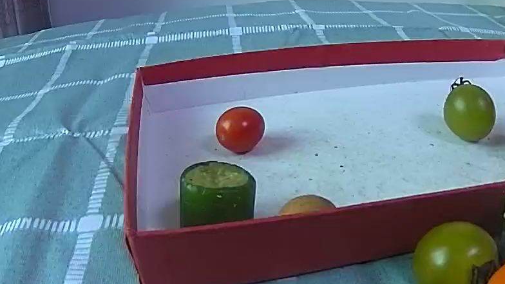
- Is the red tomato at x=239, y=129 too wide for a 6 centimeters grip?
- no
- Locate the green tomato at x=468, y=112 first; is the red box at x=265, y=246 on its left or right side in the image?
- left
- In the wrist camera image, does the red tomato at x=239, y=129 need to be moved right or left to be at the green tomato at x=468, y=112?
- right
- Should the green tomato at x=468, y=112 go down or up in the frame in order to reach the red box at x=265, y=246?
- down
